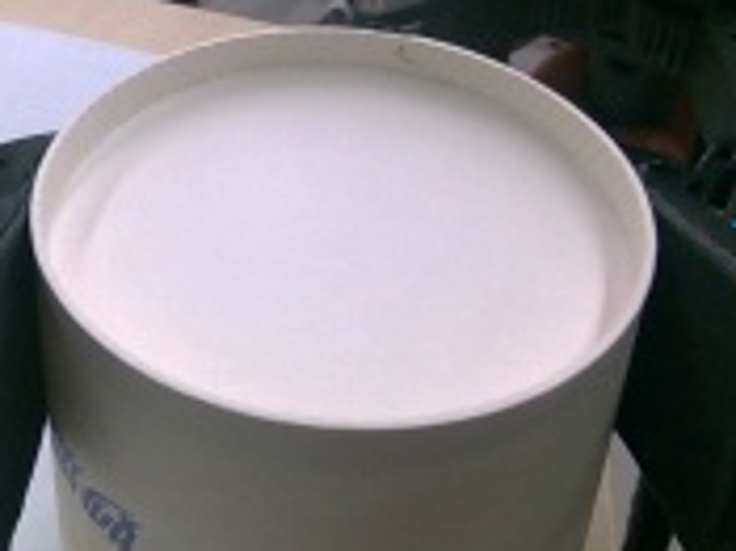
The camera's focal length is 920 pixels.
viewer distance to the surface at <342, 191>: 9.4 centimetres
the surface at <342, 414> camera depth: 7.6 centimetres
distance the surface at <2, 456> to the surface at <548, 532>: 5.0 centimetres
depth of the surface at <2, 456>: 8.1 centimetres
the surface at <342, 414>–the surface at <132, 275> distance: 2.4 centimetres
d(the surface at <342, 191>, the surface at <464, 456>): 3.1 centimetres
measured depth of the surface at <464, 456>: 7.5 centimetres
